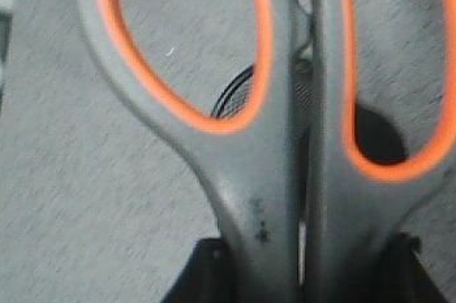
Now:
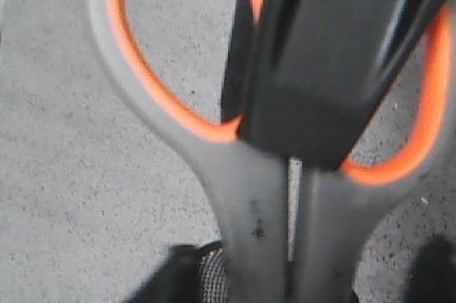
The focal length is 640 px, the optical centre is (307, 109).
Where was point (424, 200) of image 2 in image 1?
out of view
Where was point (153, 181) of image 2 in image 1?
[188, 23]
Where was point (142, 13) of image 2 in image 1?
out of view
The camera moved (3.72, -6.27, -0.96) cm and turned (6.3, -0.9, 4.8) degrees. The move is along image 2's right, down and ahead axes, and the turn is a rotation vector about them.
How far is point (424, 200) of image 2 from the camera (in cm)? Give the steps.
In image 1: out of view, so can't triangulate
Depth by eye ≈ 40.7 cm
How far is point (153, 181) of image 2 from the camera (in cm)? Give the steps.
In image 1: (188, 23)
Lens distortion: small
With the camera's turn undone = (188, 23) rotated by (-6.3, 0.9, -4.8) degrees = (195, 104)
Shift in y = 104 - 181 = -77 px
Pixels from centre = 104 - 109 = -5 px
Depth = (focal length × move down - pixels from centre × move ahead) / shift = (640 × (-6.27) - (-5) × (-0.96)) / (-77) = (-4012.8 - 4.8) / (-77) = -4017.6 / (-77) = 52.2 cm
